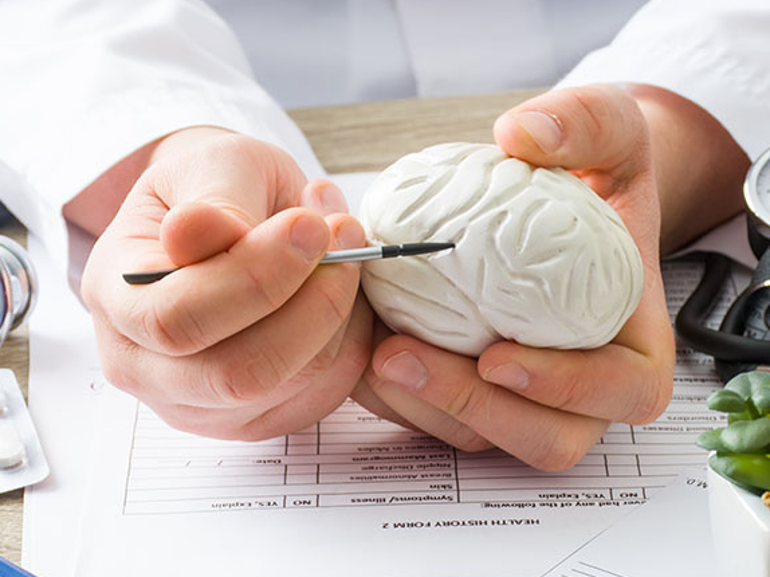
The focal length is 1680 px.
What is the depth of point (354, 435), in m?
0.589
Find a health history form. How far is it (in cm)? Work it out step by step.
Location: (360, 497)
Edge pixels: (86, 529), (703, 459)
Span in pixels = √((703 - 86)² + (529 - 459)²) = 621 px
Real span ≈ 20.4 cm
Depth = focal length · real span / span in pixels = 1680 · 20.4 / 621 = 55.2 cm
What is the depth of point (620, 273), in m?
0.528
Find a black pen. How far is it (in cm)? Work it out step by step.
Location: (326, 258)
Edge pixels: (122, 277), (452, 244)
Span in pixels = √((452 - 122)² + (277 - 244)²) = 332 px
Real span ≈ 10.0 cm
Depth = focal length · real span / span in pixels = 1680 · 10.0 / 332 = 50.6 cm
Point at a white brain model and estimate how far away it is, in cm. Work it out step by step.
Location: (498, 254)
Edge pixels: (358, 216), (640, 289)
Span in pixels = √((640 - 358)² + (289 - 216)²) = 291 px
Real span ≈ 9.0 cm
Depth = focal length · real span / span in pixels = 1680 · 9.0 / 291 = 52.0 cm
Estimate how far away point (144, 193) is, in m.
0.559
